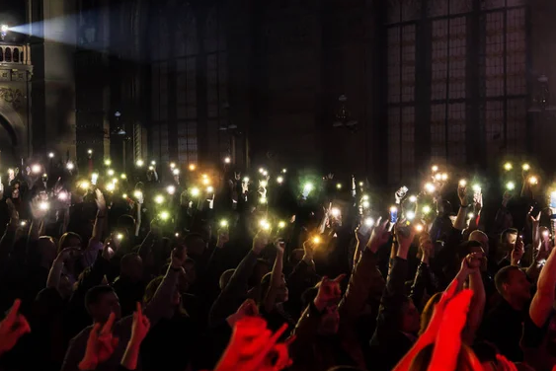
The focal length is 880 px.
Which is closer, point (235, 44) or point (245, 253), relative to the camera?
point (245, 253)

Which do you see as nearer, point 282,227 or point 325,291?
point 325,291

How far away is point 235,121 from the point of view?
28.6 m

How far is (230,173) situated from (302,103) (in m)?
3.54

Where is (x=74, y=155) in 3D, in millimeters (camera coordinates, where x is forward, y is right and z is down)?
(35141, -8100, -1199)

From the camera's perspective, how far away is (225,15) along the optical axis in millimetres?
28909

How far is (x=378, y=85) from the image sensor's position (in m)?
25.2

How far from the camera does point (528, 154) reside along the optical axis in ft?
71.1

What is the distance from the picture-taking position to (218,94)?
100.0 ft

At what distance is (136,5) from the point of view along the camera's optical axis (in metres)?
32.6

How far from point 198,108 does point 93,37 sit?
6004 mm

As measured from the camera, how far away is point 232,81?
28.6 metres

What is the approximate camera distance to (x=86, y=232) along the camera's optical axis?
483 inches

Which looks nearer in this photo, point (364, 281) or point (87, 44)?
point (364, 281)

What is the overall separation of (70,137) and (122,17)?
5534mm

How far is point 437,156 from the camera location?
24.3 meters

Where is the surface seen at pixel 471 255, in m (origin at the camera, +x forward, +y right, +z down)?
(6.34, 1.39, 0.50)

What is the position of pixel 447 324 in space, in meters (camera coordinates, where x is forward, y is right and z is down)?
(3.42, 0.66, 0.54)

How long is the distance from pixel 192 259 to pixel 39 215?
1.86m

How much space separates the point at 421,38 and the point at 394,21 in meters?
1.03

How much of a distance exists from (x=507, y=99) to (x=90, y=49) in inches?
709

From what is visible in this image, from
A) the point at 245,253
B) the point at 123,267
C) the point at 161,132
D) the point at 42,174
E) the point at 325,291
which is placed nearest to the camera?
the point at 325,291

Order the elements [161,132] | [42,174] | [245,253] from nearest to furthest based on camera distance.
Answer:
[245,253] → [42,174] → [161,132]
